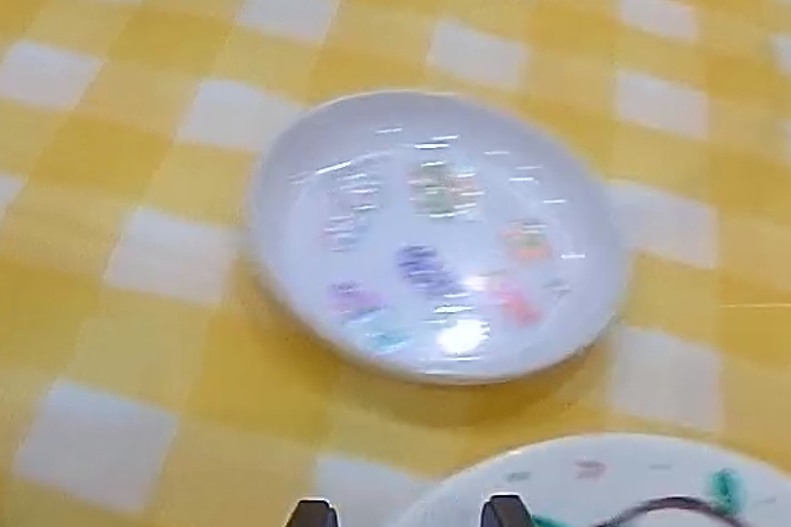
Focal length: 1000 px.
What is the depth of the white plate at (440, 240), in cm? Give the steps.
Actual size: about 9.6 cm
Opposite edges: (253, 177), (621, 300)
Apparent size = sqrt((621 - 253)^2 + (300 - 177)^2) = 388 px
Depth = focal length * actual size / apparent size = 1000 * 9.6 / 388 = 24.7 cm
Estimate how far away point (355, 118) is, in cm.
26.9
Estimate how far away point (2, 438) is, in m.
0.20
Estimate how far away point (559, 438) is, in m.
0.23
